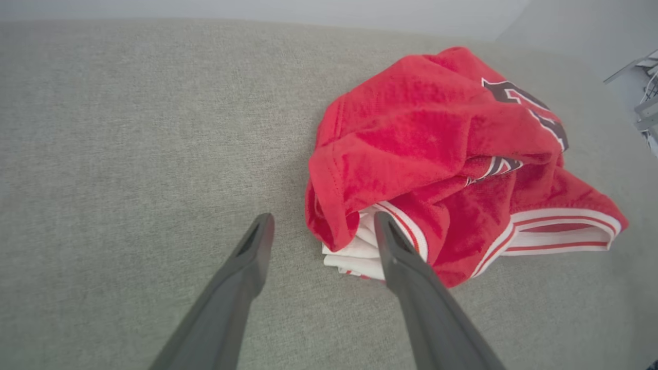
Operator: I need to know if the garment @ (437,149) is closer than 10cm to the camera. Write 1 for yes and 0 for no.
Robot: 0
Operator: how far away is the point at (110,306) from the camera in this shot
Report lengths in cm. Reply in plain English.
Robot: The picture puts the point at (110,306) at a depth of 14.6cm.
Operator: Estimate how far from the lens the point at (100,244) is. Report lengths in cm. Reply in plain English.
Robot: The point at (100,244) is at a depth of 15.7cm.
